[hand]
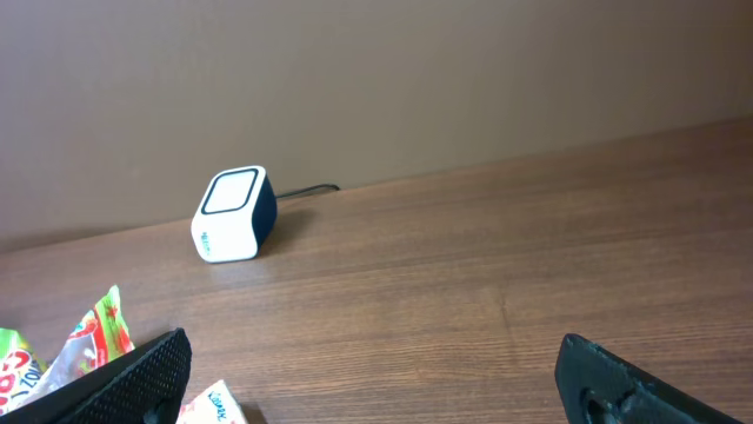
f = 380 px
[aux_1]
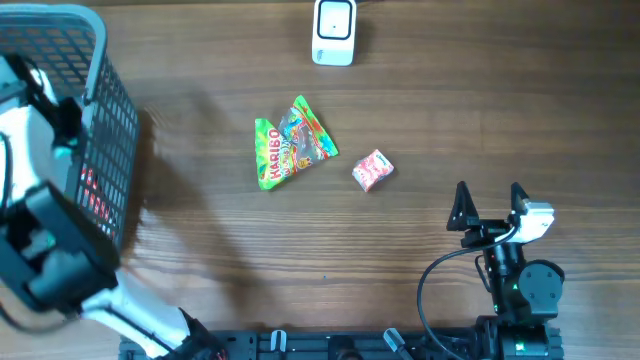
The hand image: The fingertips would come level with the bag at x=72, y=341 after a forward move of 188 mm.
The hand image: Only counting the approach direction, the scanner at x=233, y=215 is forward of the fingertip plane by 368 mm.
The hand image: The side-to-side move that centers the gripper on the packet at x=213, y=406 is 113 mm left.
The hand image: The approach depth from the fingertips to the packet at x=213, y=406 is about 112 mm.
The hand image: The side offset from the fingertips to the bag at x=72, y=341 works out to 273 mm left.
